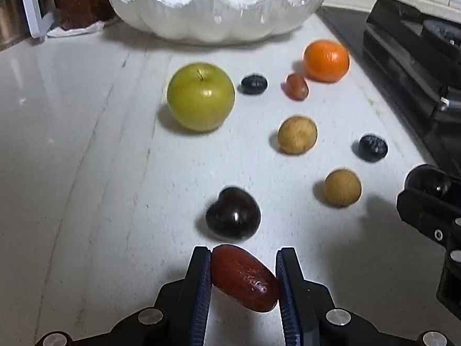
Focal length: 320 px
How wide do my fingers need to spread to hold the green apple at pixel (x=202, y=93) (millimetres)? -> 46 mm
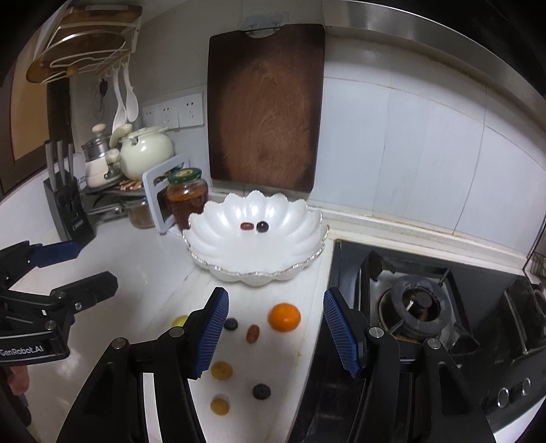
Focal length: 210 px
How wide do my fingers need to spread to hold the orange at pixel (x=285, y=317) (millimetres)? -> 44 mm
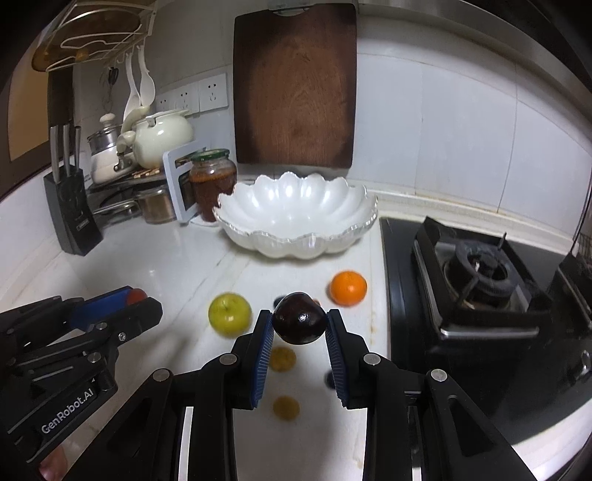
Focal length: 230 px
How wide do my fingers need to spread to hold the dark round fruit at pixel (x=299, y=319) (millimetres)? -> 28 mm
